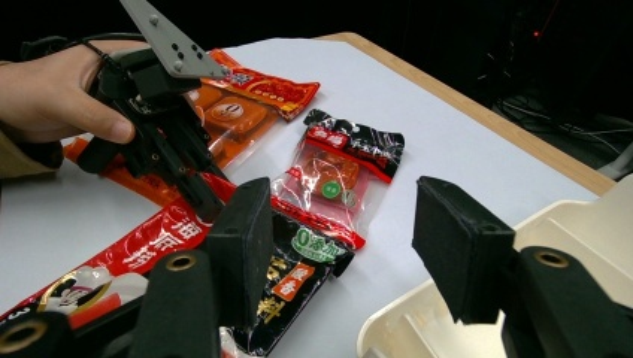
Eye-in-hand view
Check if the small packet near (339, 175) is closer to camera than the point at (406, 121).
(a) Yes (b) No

a

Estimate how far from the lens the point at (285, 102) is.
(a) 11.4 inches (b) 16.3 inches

b

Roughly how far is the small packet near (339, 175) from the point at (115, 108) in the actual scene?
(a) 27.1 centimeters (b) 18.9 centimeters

b

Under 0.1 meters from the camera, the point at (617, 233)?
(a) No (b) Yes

a

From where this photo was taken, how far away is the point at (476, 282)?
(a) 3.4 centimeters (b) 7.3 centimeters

b

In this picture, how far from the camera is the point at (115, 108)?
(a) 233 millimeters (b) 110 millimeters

a

